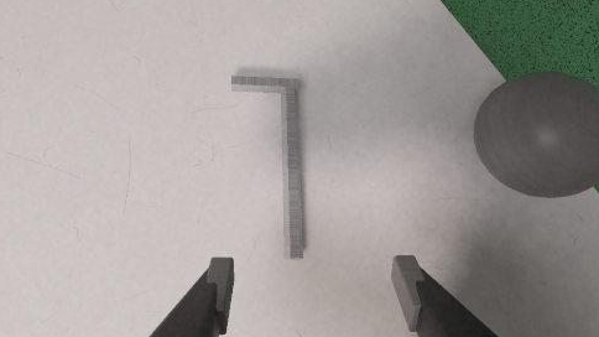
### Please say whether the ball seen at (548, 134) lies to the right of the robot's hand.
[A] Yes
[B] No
A

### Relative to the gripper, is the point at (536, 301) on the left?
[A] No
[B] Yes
A

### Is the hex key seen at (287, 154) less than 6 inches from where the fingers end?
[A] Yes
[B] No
A

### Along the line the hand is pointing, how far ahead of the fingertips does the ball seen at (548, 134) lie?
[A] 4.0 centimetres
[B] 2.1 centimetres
A

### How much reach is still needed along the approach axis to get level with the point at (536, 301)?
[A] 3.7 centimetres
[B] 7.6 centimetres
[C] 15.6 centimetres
A

